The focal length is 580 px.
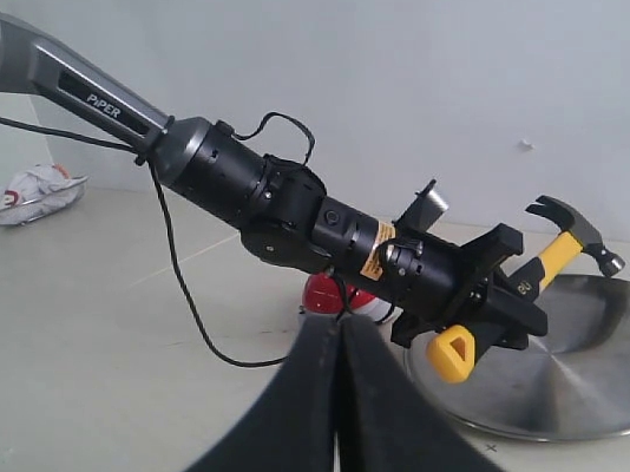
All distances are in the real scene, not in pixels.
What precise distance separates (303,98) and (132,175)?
0.79m

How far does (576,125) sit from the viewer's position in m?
0.69

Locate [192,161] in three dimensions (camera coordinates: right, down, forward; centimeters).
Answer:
(-8.6, -5.3, 41.1)

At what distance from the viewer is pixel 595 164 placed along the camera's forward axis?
70.0 centimetres

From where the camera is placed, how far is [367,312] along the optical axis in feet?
2.06

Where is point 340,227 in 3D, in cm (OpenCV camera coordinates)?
(1.9, -0.7, 42.9)

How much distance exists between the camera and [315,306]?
630mm

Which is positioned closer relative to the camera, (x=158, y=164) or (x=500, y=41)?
(x=158, y=164)

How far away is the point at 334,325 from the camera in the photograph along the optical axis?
0.365ft

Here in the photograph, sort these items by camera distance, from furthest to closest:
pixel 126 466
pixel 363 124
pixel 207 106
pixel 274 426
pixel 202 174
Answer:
pixel 207 106 > pixel 363 124 > pixel 126 466 > pixel 202 174 > pixel 274 426

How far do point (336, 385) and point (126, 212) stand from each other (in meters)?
1.38

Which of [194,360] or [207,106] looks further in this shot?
[207,106]

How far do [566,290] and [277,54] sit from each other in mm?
619

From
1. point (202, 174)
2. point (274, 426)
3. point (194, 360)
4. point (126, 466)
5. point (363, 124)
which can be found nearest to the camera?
point (274, 426)

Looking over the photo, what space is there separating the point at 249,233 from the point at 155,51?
3.013 ft

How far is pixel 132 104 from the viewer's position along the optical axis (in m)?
0.42

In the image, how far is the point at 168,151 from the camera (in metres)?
0.42

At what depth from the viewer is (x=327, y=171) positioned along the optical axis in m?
1.04

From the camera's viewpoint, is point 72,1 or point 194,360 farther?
point 72,1

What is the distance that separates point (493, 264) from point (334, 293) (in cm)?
23.1

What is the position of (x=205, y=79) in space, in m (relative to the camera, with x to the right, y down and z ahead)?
(-0.217, -0.312, 1.150)

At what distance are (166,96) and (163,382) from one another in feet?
2.59

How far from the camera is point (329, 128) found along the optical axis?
0.98 meters
